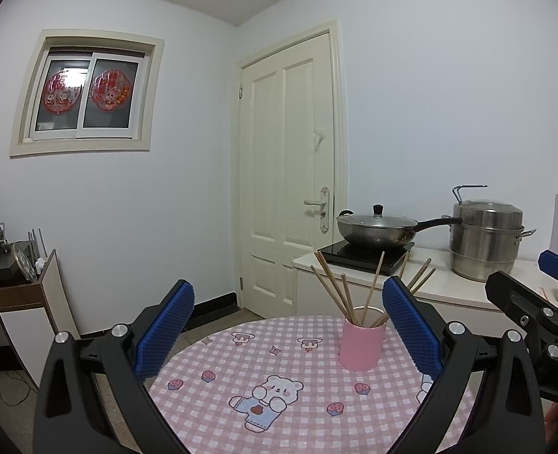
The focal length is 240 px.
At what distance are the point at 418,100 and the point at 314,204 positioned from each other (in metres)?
0.773

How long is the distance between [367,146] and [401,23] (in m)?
0.745

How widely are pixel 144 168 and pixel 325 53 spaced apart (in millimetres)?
1338

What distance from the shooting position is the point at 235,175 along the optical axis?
177.9 cm

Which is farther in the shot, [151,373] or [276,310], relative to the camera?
[276,310]

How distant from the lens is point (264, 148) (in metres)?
1.549

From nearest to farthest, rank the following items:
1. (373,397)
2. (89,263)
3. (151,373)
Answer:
(151,373), (373,397), (89,263)

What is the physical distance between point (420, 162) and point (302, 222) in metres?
0.755

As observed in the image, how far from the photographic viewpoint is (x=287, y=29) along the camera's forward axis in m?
1.259

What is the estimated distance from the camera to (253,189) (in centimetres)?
167.6

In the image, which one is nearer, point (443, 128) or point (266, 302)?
point (443, 128)

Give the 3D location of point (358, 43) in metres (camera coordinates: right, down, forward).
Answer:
(0.427, -0.994, 0.962)

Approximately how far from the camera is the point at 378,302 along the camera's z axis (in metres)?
0.624

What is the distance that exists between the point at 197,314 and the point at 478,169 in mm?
2022

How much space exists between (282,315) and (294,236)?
2.008 feet

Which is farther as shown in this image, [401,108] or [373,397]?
[401,108]

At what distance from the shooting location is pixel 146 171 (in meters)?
1.355

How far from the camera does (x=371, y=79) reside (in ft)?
3.184

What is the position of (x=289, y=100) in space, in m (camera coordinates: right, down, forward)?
(0.061, -0.794, 1.352)

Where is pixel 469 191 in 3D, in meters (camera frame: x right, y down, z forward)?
(0.802, -0.135, 0.759)

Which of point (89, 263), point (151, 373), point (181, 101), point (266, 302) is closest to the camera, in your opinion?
point (151, 373)

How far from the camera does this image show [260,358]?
425mm

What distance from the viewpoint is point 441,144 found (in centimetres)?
81.2
